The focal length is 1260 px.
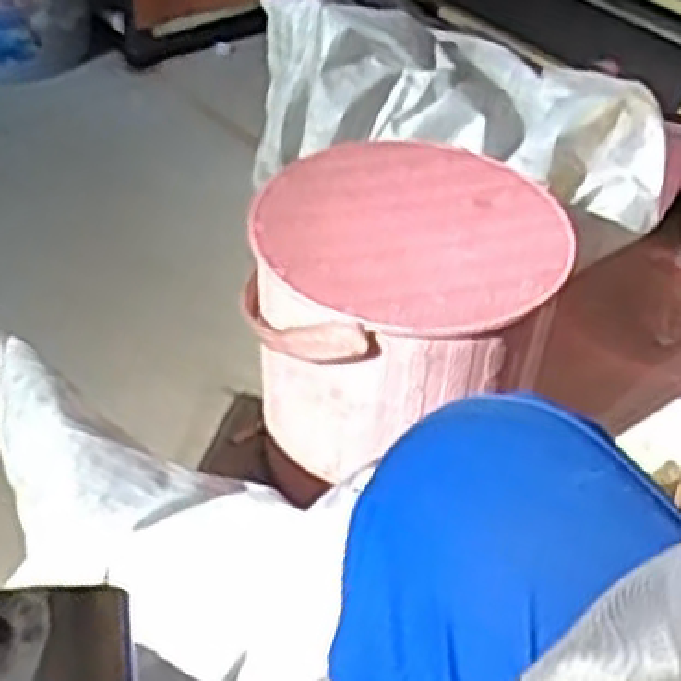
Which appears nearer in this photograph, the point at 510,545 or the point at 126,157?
the point at 510,545

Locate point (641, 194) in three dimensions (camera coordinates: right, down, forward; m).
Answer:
(0.303, -0.147, 1.258)

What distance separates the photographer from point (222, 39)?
1.70 meters

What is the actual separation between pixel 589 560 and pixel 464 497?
50 mm

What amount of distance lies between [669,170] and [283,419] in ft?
1.66

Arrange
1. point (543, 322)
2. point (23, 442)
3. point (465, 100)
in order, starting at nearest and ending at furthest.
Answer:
point (23, 442) → point (543, 322) → point (465, 100)

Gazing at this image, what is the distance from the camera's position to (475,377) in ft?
3.07

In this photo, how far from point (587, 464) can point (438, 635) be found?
0.278 feet

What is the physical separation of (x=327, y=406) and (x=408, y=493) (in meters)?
0.51

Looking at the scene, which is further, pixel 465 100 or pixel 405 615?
pixel 465 100

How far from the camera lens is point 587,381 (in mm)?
1302

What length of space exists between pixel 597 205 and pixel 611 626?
1071mm

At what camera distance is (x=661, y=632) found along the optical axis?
22.6cm

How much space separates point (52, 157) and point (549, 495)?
1113 mm

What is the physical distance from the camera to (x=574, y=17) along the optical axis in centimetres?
167.9

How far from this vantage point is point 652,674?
8.71 inches

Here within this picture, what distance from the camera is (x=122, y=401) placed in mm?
1201

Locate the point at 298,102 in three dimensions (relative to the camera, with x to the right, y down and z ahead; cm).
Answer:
(-4.1, -22.8, 119.0)

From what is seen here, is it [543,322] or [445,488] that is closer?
[445,488]

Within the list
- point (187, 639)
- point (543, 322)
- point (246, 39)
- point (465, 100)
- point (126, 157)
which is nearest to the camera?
point (187, 639)

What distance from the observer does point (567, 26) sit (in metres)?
1.71

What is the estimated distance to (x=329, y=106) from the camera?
1186 millimetres

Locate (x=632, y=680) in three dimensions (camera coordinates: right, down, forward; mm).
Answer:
(50, 58, 221)
